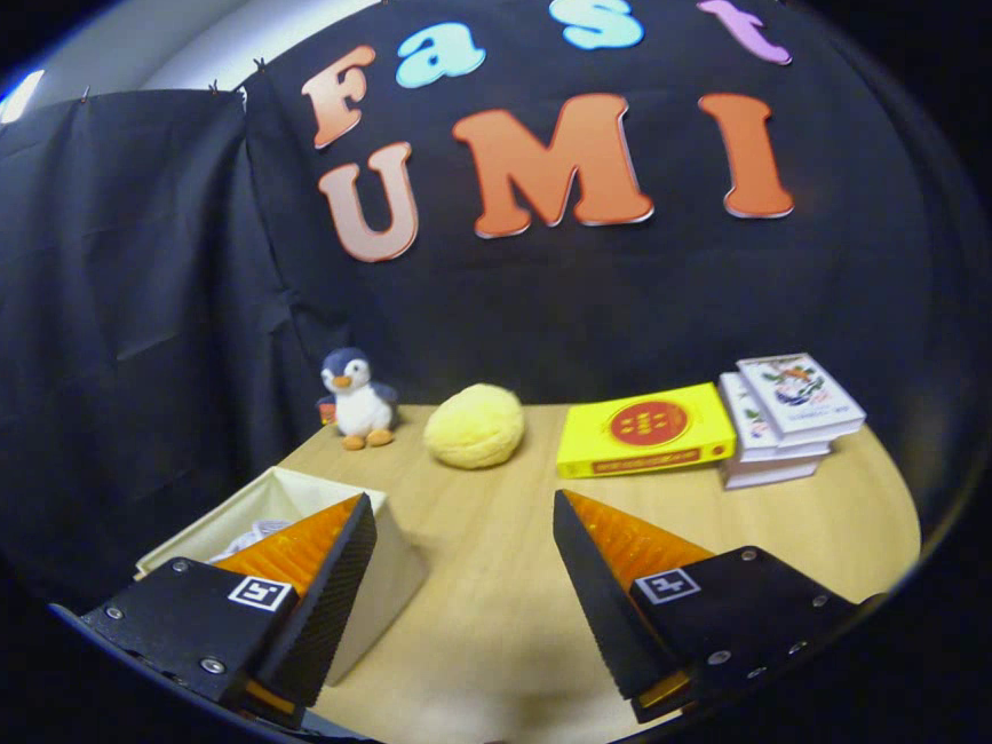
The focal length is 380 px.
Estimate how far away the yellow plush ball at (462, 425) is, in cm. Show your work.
Physical size ≈ 16.5 cm
Opposite edges: (425, 425), (524, 425)
Size in pixels = 524 - 425 = 99 px
Distance = focal length * physical size / size in pixels = 380 * 16.5 / 99 = 63.3 cm
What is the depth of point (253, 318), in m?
1.028
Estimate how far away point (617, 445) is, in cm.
52.1
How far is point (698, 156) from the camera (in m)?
0.518
